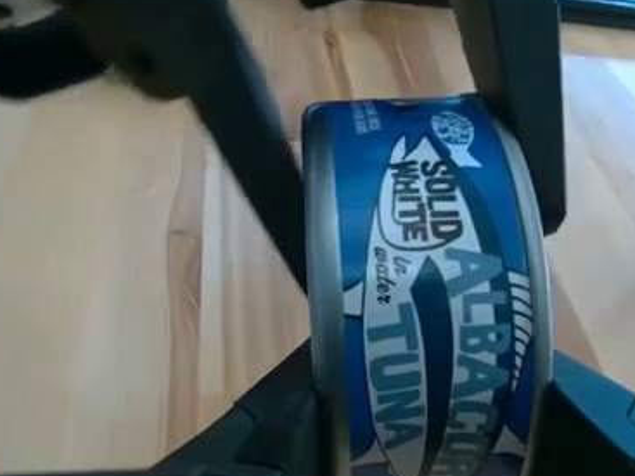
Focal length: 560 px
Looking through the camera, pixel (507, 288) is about 3.0 inches away.
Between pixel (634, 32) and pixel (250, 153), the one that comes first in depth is pixel (250, 153).
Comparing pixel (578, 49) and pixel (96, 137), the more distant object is pixel (578, 49).
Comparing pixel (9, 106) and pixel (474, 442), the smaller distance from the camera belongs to pixel (474, 442).
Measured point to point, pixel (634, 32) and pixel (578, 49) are 3.5 inches apart.
